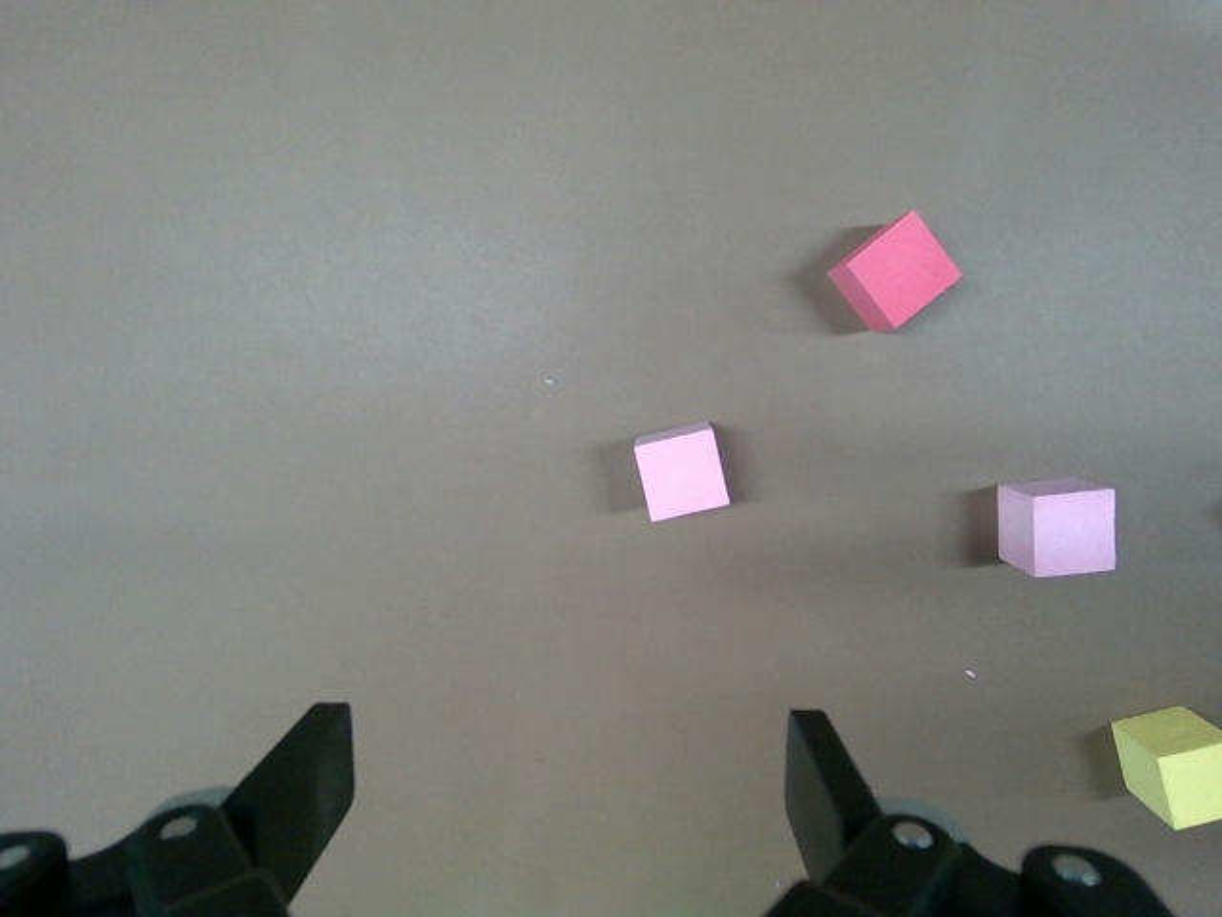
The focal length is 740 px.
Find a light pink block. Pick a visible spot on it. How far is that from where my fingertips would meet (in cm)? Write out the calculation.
Where the fingertips would meet: at (570, 746), depth ≈ 16.4 cm
Light pink block: at (676, 459), depth ≈ 55.6 cm
Forward = object depth - fingertip depth = 55.6 - 16.4 = 39.2 cm
Right of the fingertips ≈ 5.5 cm
Down from the fingertips ≈ -6.8 cm
Total distance = √(forward² + right² + down²) = √(39.2² + 5.5² + (-6.8)²) = 40.2 cm
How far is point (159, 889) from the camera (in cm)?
9.1
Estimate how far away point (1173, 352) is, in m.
0.586
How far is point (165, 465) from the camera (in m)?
0.637
